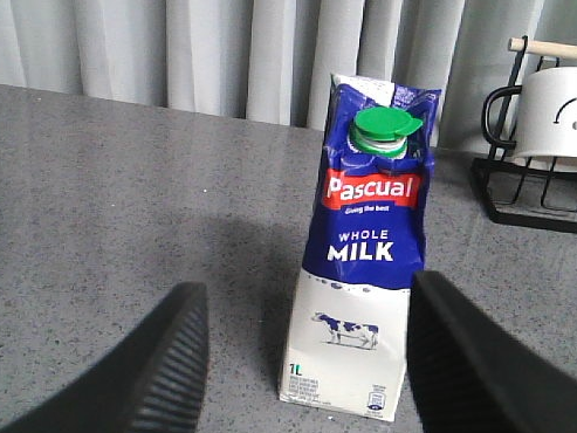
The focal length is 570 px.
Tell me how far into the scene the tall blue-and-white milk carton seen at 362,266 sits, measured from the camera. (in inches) about 12 inches
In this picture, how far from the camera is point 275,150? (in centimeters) about 69 centimeters
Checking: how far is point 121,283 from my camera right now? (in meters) about 0.46 meters
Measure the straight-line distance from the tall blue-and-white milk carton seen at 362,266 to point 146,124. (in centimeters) about 48 centimeters
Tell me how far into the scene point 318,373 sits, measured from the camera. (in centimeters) about 36 centimeters
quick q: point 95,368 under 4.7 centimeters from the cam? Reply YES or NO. NO
